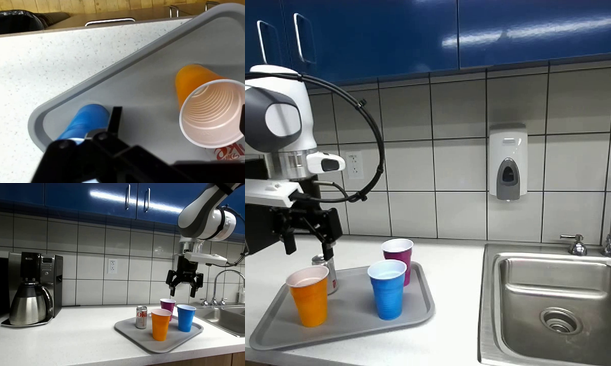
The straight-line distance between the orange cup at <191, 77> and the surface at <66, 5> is one hundred four centimetres.
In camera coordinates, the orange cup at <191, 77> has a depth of twenty-nine centimetres.
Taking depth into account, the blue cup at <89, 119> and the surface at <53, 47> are thirteen centimetres apart.
